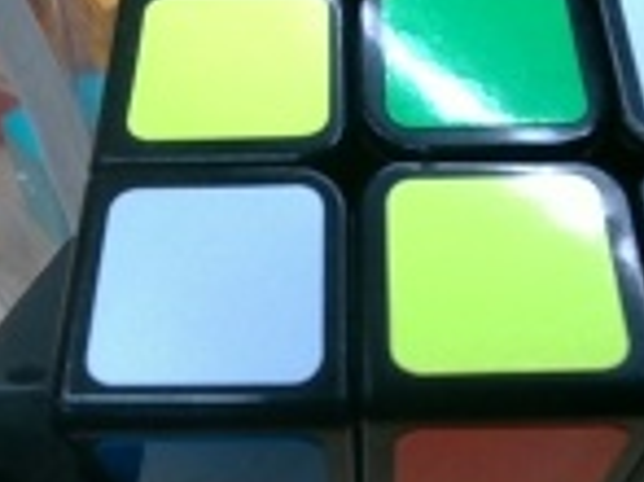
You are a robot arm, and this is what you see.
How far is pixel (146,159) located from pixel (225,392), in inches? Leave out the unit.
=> 0.8
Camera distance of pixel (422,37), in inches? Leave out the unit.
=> 3.1
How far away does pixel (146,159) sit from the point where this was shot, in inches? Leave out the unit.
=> 2.9
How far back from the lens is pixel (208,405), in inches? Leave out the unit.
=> 2.5
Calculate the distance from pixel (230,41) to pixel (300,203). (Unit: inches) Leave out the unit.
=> 0.7
